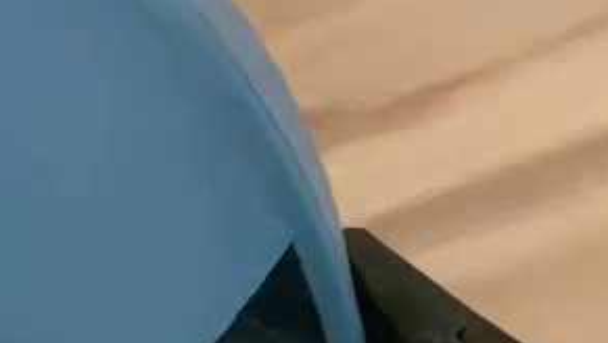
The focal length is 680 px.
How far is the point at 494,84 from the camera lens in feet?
0.97

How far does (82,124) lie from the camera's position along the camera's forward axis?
12.4 cm

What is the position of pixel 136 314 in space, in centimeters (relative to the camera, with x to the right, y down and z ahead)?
(-3.4, 2.9, 13.7)

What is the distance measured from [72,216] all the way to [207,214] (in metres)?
0.03

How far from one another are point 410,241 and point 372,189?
3.2 centimetres

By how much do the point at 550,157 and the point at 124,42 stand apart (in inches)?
9.49

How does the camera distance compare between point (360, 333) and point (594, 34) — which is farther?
point (594, 34)

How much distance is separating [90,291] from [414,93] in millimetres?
192

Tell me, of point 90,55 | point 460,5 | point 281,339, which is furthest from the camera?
point 460,5

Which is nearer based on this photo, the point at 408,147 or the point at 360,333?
the point at 360,333

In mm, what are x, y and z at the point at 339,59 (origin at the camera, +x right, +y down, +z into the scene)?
(15, -48, 291)

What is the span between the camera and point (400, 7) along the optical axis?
0.930 feet

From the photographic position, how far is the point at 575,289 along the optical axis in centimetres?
33.2

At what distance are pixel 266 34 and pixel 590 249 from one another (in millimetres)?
182

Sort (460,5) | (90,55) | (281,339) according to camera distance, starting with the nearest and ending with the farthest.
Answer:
(281,339) → (90,55) → (460,5)

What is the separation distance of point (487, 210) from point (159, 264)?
217 mm

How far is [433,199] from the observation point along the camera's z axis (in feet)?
1.03

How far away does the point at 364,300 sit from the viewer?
83mm

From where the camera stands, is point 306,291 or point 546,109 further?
point 546,109

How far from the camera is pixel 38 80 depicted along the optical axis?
0.12 metres

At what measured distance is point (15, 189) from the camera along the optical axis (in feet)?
0.44

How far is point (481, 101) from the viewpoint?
0.30m

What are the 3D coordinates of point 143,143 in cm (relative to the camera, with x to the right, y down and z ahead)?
(-3.0, -0.5, 12.2)
